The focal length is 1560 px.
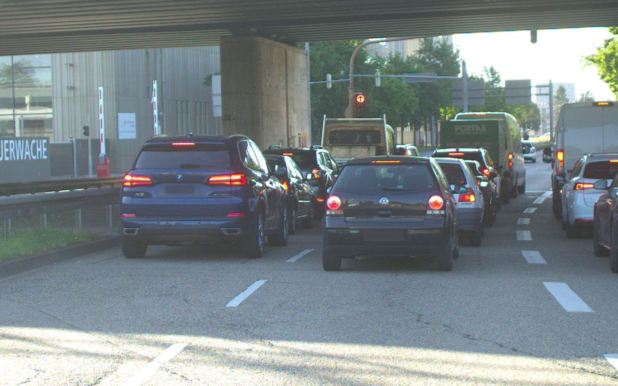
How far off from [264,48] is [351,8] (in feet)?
15.6

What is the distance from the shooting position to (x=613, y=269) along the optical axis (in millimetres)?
19520

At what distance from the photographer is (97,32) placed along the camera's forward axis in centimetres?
4751

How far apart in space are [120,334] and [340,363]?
2442mm

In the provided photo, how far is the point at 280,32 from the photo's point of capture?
160 feet

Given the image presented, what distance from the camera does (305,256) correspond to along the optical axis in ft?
70.5

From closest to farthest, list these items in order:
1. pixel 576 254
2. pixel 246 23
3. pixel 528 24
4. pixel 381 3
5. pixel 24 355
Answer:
1. pixel 24 355
2. pixel 576 254
3. pixel 381 3
4. pixel 246 23
5. pixel 528 24

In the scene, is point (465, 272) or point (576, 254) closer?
point (465, 272)

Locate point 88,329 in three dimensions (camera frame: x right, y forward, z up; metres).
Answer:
(-1.83, 12.90, -1.13)

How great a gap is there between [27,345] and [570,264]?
1014 cm

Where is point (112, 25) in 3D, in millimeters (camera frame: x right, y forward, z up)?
(-5647, 44547, 4780)

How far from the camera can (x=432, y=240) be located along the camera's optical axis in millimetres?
18948

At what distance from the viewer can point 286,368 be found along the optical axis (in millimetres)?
10702

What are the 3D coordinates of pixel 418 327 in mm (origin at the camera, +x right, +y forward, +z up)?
(923, 13163, -1130)

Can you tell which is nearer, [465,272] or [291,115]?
[465,272]

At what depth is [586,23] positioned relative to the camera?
163 feet

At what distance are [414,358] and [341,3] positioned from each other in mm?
29349

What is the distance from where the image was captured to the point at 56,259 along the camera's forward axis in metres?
20.7

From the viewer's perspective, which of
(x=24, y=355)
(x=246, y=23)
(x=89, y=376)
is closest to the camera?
(x=89, y=376)

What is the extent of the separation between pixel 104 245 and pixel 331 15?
2292 centimetres

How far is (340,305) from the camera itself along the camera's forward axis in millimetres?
15052

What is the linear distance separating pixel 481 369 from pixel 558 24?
3991cm

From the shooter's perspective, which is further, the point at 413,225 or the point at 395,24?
the point at 395,24
